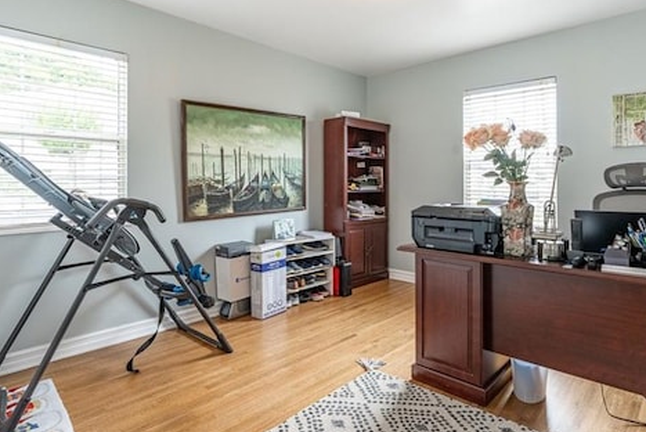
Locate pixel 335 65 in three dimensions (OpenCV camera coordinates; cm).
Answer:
(18, -192, 487)

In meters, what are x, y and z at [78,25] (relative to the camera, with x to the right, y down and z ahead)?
(-1.81, -1.43, 2.98)

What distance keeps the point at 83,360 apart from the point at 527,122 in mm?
4450

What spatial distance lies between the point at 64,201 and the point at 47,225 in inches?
25.4

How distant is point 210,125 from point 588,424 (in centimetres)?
359

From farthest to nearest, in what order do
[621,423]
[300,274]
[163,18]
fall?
[300,274]
[163,18]
[621,423]

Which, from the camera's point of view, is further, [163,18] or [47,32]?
[163,18]

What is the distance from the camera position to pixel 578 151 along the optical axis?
11.5ft

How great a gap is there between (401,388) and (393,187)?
123 inches

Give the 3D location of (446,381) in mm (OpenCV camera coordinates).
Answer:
(763, 1008, 2342)

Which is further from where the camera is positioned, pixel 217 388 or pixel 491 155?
pixel 217 388

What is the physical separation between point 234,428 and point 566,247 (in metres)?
1.98

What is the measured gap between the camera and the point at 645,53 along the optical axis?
10.1 ft

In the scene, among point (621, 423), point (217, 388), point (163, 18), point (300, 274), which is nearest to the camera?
point (621, 423)

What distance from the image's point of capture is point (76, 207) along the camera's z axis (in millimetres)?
2491

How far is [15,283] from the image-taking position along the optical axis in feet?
9.27

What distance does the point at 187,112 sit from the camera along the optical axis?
11.6ft

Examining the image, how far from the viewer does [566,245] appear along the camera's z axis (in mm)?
1944

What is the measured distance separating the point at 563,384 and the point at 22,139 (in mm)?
3960

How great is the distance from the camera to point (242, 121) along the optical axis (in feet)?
12.9

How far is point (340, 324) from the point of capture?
139 inches

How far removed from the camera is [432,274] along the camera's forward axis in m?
2.37

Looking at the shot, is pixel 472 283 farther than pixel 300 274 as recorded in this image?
No
